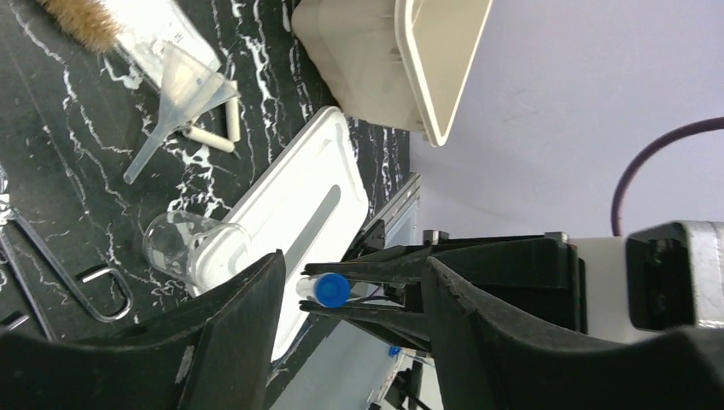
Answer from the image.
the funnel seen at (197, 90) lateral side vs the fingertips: Left.
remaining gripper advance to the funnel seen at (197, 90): 0.181m.
